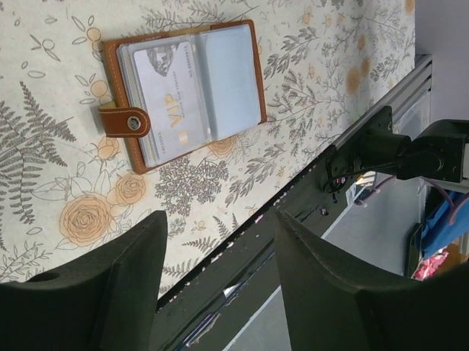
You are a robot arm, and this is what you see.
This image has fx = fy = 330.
the card holder at pixel (169, 120) side relative to gripper (left/right)	left
forward distance from the fingertips along the gripper's pointing direction to the card holder at pixel (169, 120)	12.2 cm
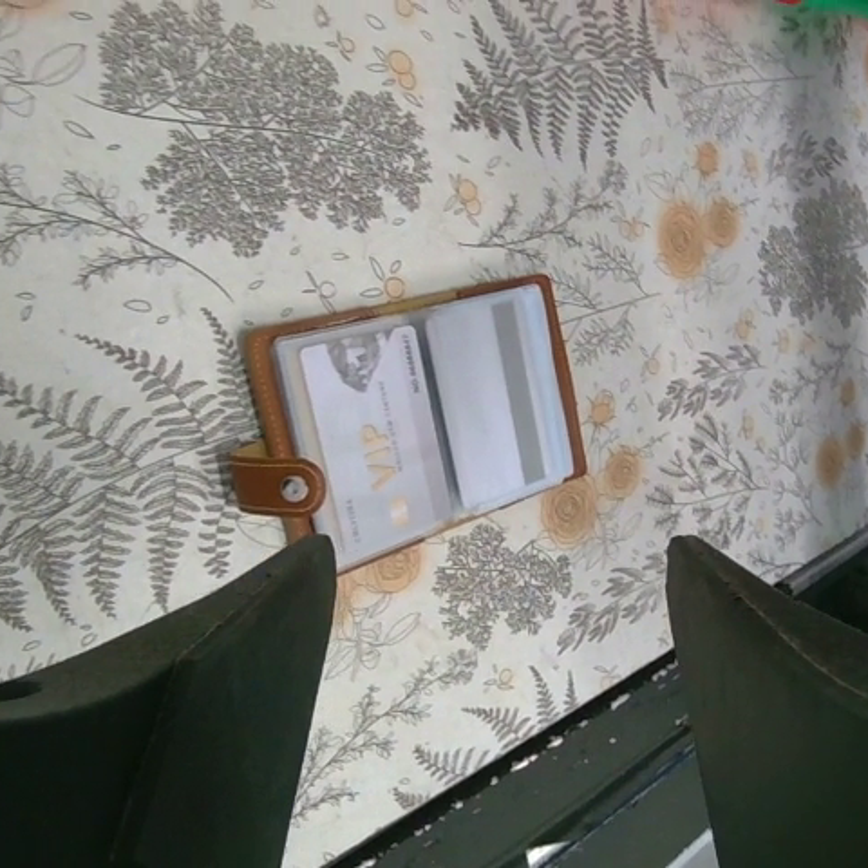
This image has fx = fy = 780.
the brown cover at pixel (254, 501) side relative to gripper (left/right)	left
forward distance from the fingertips along the gripper's pointing direction to the brown cover at pixel (254, 501)	8.2 cm
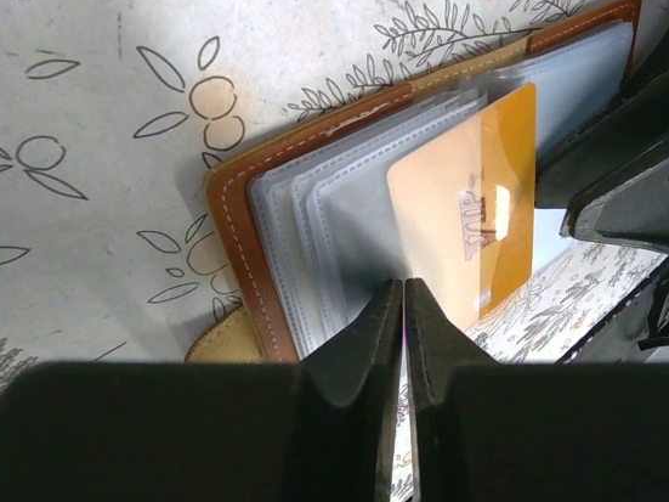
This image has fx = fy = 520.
the tan credit card at pixel (459, 182) side relative to gripper (left/right)	right
forward distance from the fingertips along the gripper's pointing direction to the tan credit card at pixel (459, 182)	2.1 cm
